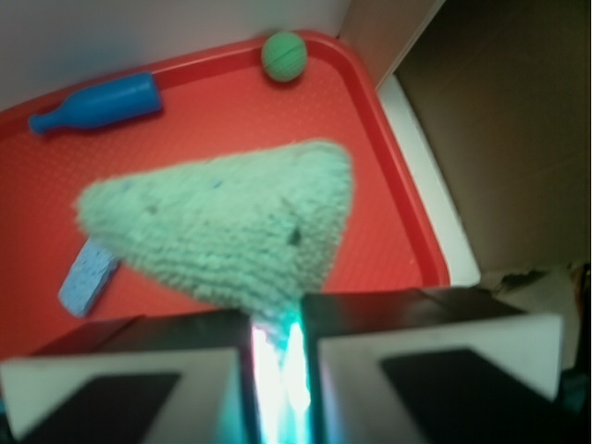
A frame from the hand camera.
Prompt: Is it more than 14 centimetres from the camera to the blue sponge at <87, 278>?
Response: yes

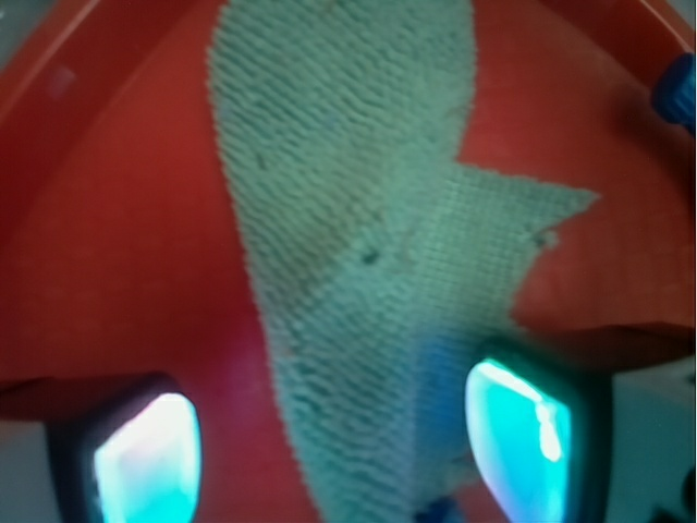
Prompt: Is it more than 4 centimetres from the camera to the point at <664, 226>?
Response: yes

